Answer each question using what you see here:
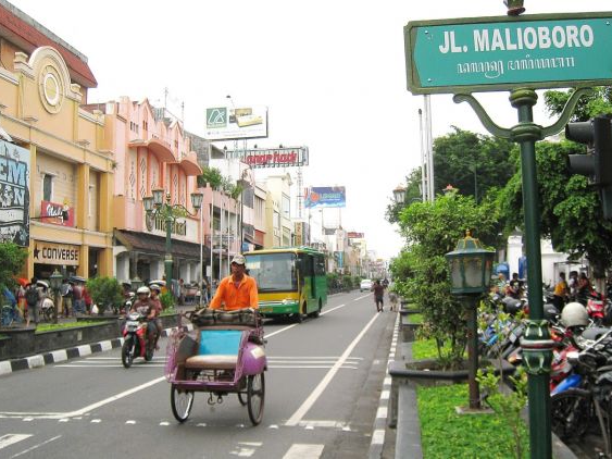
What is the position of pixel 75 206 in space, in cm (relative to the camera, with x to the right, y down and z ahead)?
(-1042, -106, 2967)

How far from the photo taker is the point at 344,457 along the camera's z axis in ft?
19.7

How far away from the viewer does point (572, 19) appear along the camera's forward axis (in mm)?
3661

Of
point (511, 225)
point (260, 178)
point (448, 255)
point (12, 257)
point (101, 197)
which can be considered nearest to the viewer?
point (448, 255)

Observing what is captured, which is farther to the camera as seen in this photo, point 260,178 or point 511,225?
point 260,178

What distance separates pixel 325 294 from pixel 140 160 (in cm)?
1261

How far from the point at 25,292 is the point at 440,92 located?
20.8 m

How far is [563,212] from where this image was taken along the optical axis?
16813 mm

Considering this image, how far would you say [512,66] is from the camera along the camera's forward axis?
366 centimetres

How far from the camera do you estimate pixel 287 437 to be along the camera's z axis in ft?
22.2

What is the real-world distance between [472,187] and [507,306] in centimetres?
2434

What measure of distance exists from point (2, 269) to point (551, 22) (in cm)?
1352

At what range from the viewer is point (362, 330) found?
20945 mm

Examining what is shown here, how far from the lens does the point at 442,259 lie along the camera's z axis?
26.5 ft

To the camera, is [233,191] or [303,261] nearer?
[303,261]

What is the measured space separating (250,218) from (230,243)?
10.4 m

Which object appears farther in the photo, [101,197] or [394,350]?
[101,197]

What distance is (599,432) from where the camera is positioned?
6354 millimetres

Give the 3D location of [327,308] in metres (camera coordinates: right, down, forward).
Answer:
(1.24, 4.47, 37.05)

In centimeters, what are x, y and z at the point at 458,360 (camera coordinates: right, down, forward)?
(194, 167, 830)

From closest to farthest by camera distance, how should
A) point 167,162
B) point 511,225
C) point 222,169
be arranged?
point 511,225
point 167,162
point 222,169

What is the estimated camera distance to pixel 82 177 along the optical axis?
29.6m

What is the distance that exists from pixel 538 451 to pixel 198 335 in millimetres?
4643
